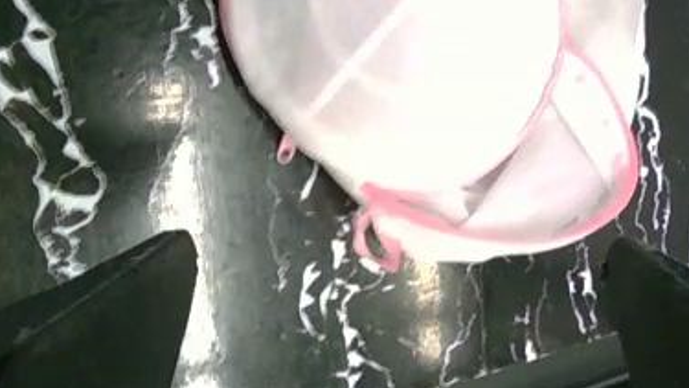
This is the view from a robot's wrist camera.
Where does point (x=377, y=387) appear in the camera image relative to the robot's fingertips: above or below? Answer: below
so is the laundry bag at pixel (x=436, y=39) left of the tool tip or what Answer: no
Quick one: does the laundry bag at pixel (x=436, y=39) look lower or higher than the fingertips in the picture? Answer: higher
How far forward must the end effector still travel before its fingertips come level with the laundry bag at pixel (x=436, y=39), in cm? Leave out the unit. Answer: 16.0
